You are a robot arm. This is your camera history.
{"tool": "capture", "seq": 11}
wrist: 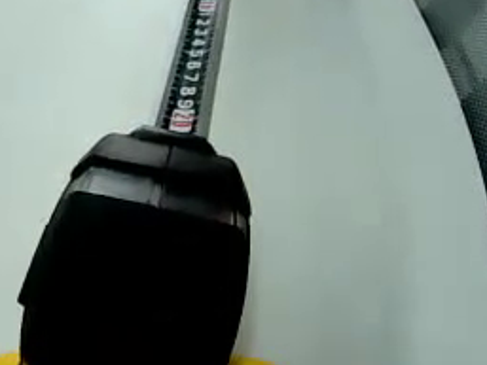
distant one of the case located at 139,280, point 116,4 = Point 116,4.
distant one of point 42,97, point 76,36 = Point 76,36.
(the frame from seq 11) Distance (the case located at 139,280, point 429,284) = 7.1 in.
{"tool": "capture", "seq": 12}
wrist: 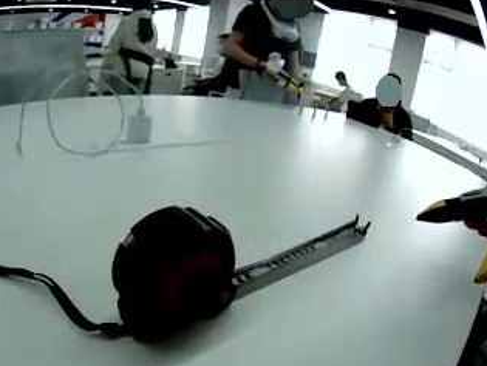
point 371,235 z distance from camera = 18.0 in.
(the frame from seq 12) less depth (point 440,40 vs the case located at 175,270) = The case located at 175,270.
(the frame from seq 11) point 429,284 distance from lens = 7.6 in.
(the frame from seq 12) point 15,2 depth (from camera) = 181.0 in.
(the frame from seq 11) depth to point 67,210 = 2.4 in.
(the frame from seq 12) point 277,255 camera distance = 12.9 in.
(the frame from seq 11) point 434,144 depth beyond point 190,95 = 2.1 in.
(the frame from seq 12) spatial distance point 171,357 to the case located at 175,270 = 2.8 in.
